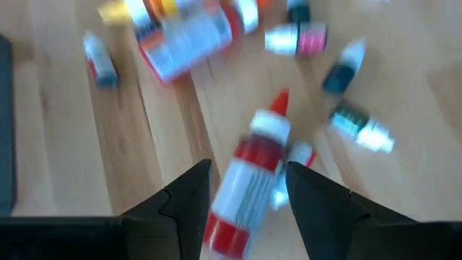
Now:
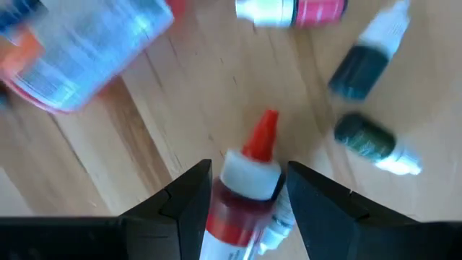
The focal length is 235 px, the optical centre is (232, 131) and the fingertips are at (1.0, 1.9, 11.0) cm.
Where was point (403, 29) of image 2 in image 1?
[362, 56]
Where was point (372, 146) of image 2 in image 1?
[352, 118]
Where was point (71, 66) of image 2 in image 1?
[175, 49]
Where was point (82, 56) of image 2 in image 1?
[181, 45]
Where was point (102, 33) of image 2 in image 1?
[194, 36]
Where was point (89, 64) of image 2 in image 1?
[183, 50]
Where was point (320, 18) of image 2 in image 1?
[311, 48]
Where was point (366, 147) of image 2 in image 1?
[349, 121]
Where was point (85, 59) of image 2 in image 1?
[182, 47]
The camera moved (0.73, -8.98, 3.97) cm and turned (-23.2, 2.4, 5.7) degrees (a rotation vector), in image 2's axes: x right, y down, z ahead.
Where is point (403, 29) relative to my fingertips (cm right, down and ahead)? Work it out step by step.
Same point in image 1: (362, 56)
Lens distortion: small
Without the rotation = (362, 56) rotated by (23.2, -2.4, -5.7) degrees = (367, -86)
Parallax in y = -86 - 29 = -115 px
Pixels from centre = -86 - 131 = -217 px
Depth = (focal length × move down - pixels from centre × move ahead) / parallax = (235 × (-8.98) - (-217) × 3.97) / (-115) = (-2110.3 - (-861.49)) / (-115) = -1248.81 / (-115) = 10.9 cm
Right of the camera ≈ 8.1 cm
Down from the camera ≈ -4.8 cm
From the fingertips = (right, down, depth) - fingertips = (8.1, -4.8, 10.9) - (1.0, 1.9, 11.0) = (7.1, -6.7, -0.1) cm
Between the fingers? no
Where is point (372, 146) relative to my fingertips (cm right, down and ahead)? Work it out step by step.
Same point in image 1: (352, 118)
Lens distortion: small
Without the rotation = (352, 118) rotated by (23.2, -2.4, -5.7) degrees = (347, 3)
Parallax in y = 3 - 146 = -143 px
Pixels from centre = 3 - 131 = -128 px
Depth = (focal length × move down - pixels from centre × move ahead) / parallax = (235 × (-8.98) - (-128) × 3.97) / (-143) = (-2110.3 - (-508.16)) / (-143) = -1602.14 / (-143) = 11.2 cm
Right of the camera = (x - centre x) × depth / focal length = (372 - 232) × 11.2 / 235 = 6.7 cm
Down from the camera = (y - centre y) × depth / focal length = (146 - 131) × 11.2 / 235 = 0.7 cm
From the fingertips = (right, down, depth) - fingertips = (6.7, 0.7, 11.2) - (1.0, 1.9, 11.0) = (5.7, -1.2, 0.2) cm
Between the fingers? no
